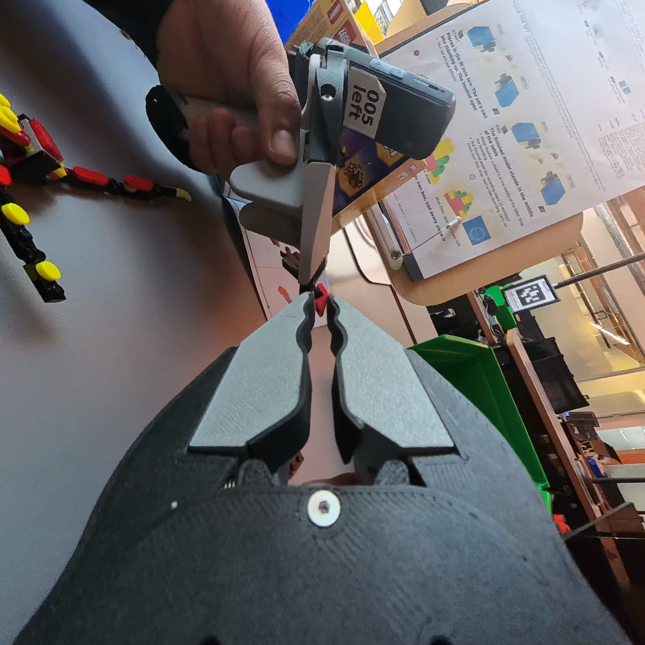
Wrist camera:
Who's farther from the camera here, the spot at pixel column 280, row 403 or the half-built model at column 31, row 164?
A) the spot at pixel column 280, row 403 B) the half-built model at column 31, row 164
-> B) the half-built model at column 31, row 164
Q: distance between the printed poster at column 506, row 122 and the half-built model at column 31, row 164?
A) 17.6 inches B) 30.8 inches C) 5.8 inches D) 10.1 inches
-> A) 17.6 inches
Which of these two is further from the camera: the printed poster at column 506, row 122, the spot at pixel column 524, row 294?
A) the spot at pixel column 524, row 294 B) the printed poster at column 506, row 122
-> A) the spot at pixel column 524, row 294
